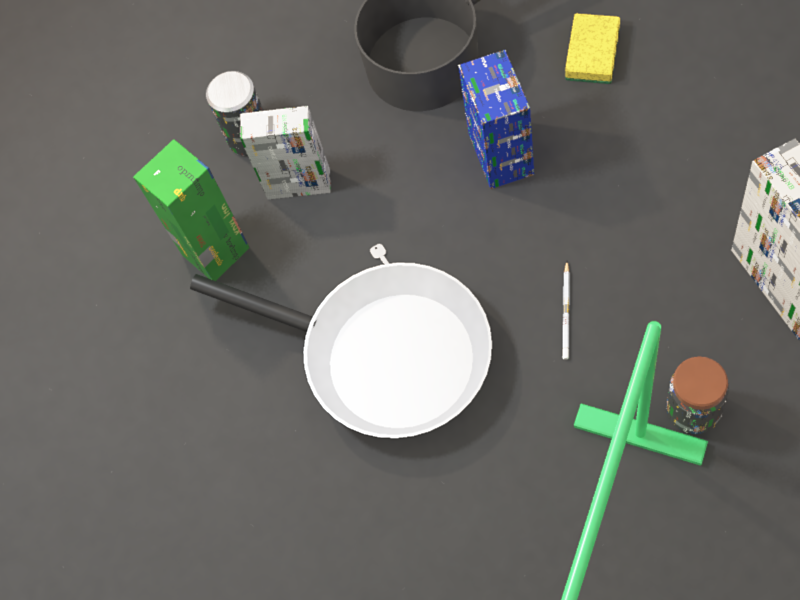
Prompt: Tell me the distance from the camera to the box @ [285, 152]. Roughly is fine.
Response: 1.7 meters

Prompt: Which has the lower depth value, the surface at [695, 445] or the surface at [406, 19]?
Response: The surface at [695, 445]

Prompt: Can you tell how far the pencil @ [566, 313] is from the camera? Roughly is fine.
Response: 1.6 meters

Prompt: Tell me the distance from the viewpoint to the pan @ [386, 346]. Roughly is fine.
Response: 1.6 meters

Prompt: How far into the scene is the surface at [403, 104], counting from the camera? Roughly is fine.
Response: 1.8 meters

Prompt: What's the depth of the surface at [446, 414] in this frame? Roughly is fine.
Response: 1.6 meters

Prompt: Depth reading at the surface at [351, 421]? Roughly is fine.
Response: 1.6 meters

